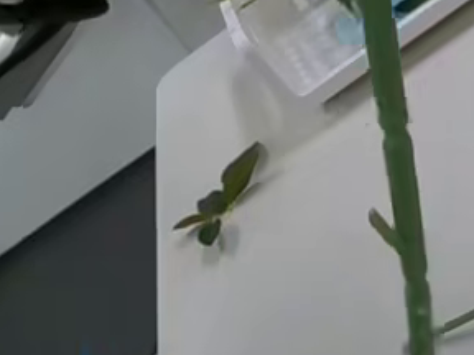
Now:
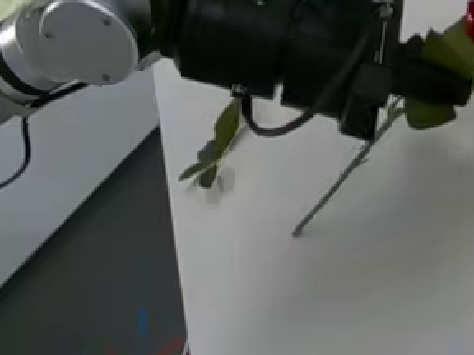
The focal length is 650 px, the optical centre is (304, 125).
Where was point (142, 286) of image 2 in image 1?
[89, 326]
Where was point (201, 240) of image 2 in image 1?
[190, 305]
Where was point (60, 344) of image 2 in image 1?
out of view
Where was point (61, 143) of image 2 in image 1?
[33, 160]
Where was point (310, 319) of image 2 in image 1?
out of view
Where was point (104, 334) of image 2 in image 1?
out of view
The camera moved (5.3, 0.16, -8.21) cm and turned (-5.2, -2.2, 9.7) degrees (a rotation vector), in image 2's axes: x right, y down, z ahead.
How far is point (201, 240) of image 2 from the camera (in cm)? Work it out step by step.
Same point in image 1: (190, 305)
Lens distortion: small
Corrected for the turn = (190, 305) rotated by (5.2, 2.2, -9.7) degrees = (244, 256)
Shift in x = 244 - 201 = 43 px
Pixels from centre = 244 - 304 = -60 px
Depth = (focal length * move right - pixels from centre * move ahead) / shift = (650 * 5.3 - (-60) * (-8.21)) / 43 = (3445 - 492.6) / 43 = 2952.4 / 43 = 68.7 cm
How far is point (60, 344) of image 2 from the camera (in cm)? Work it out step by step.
Same point in image 1: out of view, so can't triangulate
Depth by eye: about 241.6 cm
